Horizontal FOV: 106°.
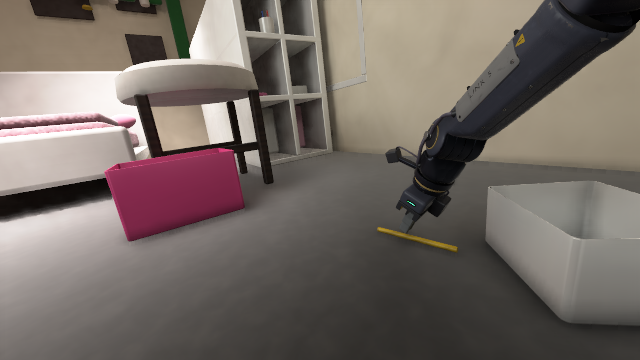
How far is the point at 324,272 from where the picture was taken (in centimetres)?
47.7

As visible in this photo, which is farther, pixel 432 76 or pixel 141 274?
pixel 432 76

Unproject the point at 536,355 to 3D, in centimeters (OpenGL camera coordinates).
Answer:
(24.8, -20.1, -28.0)

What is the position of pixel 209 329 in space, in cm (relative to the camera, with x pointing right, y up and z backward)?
(-16.9, -22.9, -37.3)

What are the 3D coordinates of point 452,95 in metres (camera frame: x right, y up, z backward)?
(0.670, 0.427, -1.234)

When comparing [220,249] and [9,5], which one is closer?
[220,249]

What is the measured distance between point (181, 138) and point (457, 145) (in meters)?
4.12

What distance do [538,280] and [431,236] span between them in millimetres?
216

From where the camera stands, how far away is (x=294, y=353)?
31.8 cm

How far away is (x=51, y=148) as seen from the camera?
3.861ft

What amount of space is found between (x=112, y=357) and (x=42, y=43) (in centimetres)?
425.7

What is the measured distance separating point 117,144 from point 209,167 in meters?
0.87

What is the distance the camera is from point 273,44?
69.62 inches

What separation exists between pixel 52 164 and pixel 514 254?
1813 millimetres

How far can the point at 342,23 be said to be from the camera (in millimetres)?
1747

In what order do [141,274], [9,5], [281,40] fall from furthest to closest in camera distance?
[9,5]
[281,40]
[141,274]

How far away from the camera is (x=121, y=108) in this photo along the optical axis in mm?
2883

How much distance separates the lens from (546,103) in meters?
0.95

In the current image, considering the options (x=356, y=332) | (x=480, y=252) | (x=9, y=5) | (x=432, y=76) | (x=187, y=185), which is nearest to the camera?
(x=356, y=332)

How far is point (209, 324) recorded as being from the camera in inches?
15.07

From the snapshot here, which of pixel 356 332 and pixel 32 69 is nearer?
pixel 356 332

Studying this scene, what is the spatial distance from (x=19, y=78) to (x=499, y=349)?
4037 millimetres

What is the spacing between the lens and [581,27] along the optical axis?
7.84 inches
